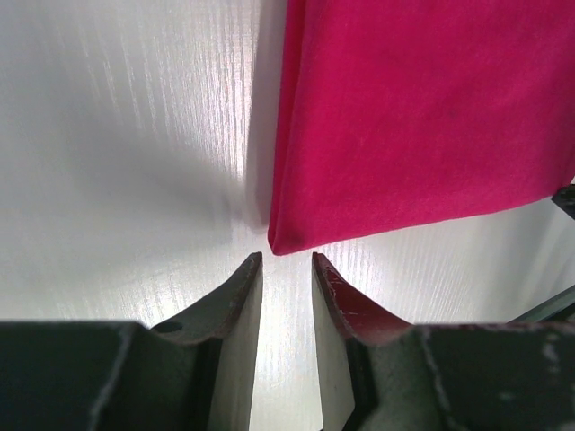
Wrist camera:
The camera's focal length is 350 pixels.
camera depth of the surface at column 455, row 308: 0.300 m.
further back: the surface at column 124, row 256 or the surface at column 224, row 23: The surface at column 124, row 256.
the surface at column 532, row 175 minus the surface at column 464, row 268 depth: -0.047 m.
